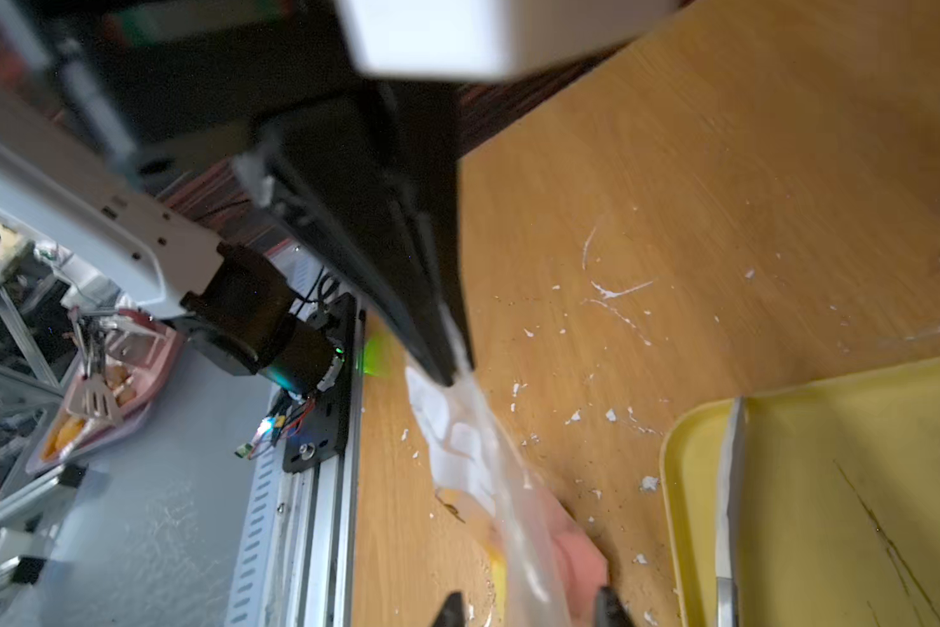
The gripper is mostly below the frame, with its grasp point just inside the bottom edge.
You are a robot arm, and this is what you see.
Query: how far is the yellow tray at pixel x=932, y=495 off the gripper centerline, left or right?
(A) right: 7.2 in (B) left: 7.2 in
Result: A
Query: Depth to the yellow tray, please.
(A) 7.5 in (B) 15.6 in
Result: A
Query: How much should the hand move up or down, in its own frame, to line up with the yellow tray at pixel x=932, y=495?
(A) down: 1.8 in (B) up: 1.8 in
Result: A
